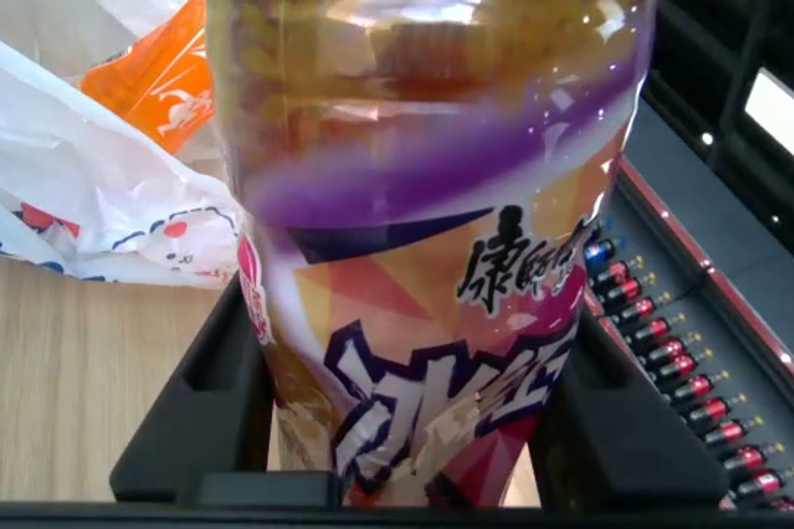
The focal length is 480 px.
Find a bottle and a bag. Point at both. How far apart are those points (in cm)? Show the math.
Bottle: at (731, 431), depth: about 146.7 cm
Bag: at (22, 168), depth: about 18.2 cm
Offset across the image: about 143.2 cm
Depth offset = 146.7 - 18.2 = 128.5 cm
Straight-line distance = sqrt(offset across the image^2 + depth offset^2) = sqrt(143.2^2 + 128.5^2) = 192.4 cm
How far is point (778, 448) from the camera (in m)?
1.457
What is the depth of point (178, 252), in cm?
23.8
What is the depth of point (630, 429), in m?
0.071
